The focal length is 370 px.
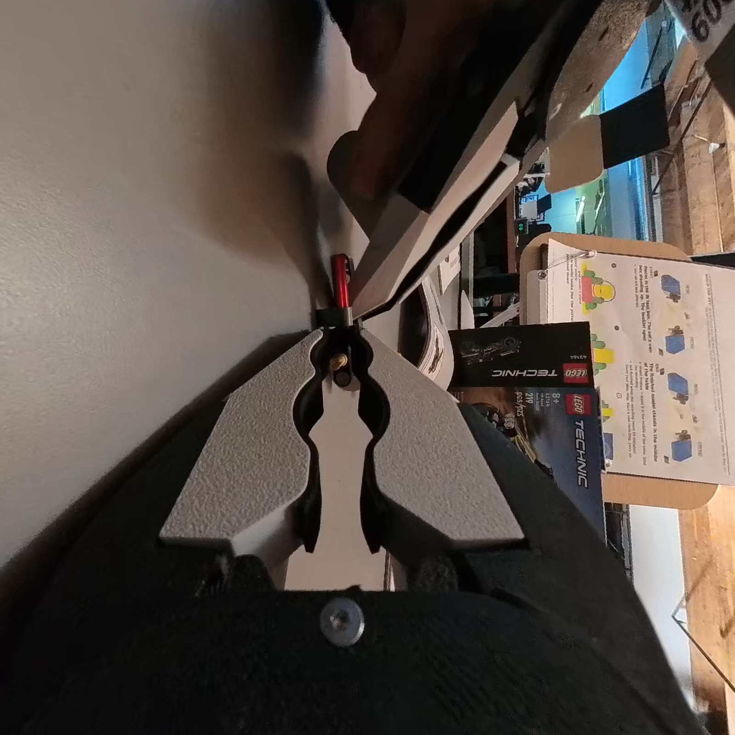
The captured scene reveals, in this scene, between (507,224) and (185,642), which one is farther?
(507,224)

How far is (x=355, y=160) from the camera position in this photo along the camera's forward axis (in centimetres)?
14.2

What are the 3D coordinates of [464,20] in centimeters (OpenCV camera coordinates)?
(2.9, -10.4, 11.3)

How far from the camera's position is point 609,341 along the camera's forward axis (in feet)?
1.612

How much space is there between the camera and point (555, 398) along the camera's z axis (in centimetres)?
36.8

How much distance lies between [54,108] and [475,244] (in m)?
2.333

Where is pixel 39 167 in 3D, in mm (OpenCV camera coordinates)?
(-61, -37, 64)

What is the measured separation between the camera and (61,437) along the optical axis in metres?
0.067

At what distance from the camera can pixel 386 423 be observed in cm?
8.9

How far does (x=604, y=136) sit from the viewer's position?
1.795m

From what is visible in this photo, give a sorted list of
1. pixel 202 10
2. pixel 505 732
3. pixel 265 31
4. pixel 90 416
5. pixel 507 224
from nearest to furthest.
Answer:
pixel 505 732
pixel 90 416
pixel 202 10
pixel 265 31
pixel 507 224

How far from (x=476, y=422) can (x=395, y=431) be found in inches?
0.79

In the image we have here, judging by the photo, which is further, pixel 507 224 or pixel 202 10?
pixel 507 224

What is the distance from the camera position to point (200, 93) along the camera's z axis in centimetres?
10.0

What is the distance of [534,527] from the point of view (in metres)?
0.068

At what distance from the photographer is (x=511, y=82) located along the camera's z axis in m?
0.108

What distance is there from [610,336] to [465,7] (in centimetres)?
47.6

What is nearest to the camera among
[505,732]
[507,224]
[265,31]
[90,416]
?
[505,732]

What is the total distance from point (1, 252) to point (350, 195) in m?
0.122

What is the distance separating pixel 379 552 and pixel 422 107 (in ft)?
0.745

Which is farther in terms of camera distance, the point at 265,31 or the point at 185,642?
the point at 265,31

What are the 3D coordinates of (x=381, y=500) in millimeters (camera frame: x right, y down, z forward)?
(2, 25, 71)

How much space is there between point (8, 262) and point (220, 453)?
51mm
